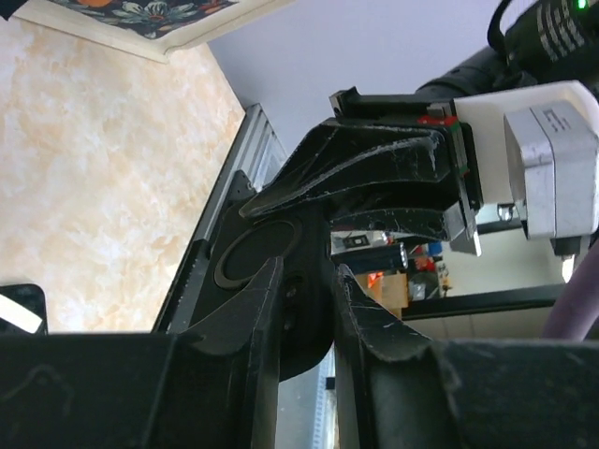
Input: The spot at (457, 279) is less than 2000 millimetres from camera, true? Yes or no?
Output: no
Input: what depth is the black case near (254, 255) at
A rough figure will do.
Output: around 20 centimetres
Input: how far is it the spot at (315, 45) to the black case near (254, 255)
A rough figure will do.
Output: around 59 centimetres
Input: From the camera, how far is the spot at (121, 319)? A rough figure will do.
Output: around 38 centimetres
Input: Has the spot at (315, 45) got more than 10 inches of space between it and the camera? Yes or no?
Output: yes
